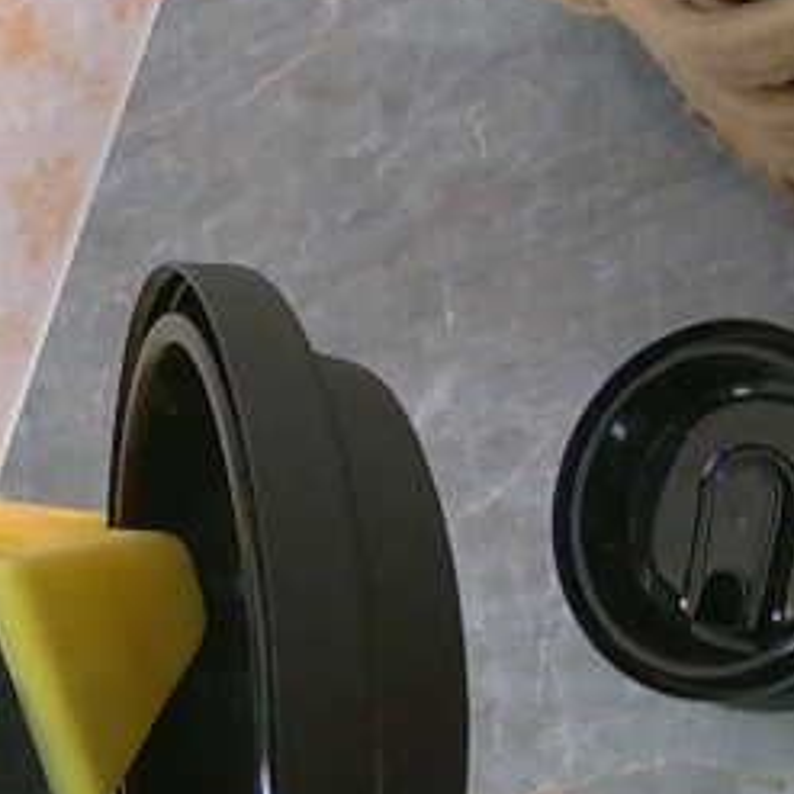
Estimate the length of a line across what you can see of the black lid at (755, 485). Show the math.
Actual size ~ 8.6 cm
Edge pixels: (720, 699), (782, 328)
Apparent size = sqrt((782 - 720)**2 + (699 - 328)**2) = 376 px
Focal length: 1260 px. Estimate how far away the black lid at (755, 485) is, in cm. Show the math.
Depth = focal length * actual size / apparent size = 1260 * 8.6 / 376 = 28.8 cm
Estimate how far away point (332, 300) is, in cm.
48.0
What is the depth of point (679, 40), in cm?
27.3
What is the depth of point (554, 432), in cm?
40.2
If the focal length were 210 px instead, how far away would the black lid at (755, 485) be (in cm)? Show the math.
Depth = focal length * actual size / apparent size = 210 * 8.6 / 376 = 4.8 cm
